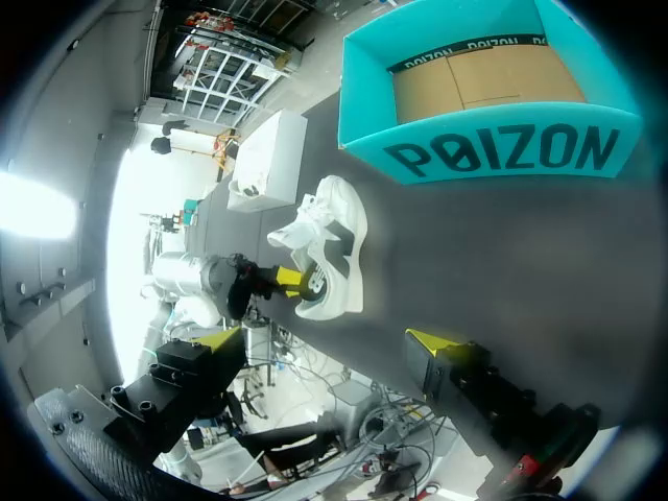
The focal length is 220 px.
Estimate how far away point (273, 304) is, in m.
0.682
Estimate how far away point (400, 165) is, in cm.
28.0
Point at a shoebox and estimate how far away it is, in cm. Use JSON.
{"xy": [460, 89], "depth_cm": 25.1}
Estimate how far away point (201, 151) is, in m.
4.053
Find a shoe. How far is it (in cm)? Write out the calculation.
Location: (326, 237)
Edge pixels: (304, 195), (349, 311)
Size in pixels = sqrt((349 - 304)^2 + (311 - 195)^2) = 124 px
Real size: about 24.1 cm
Distance = focal length * real size / size in pixels = 220 * 24.1 / 124 = 42.8 cm
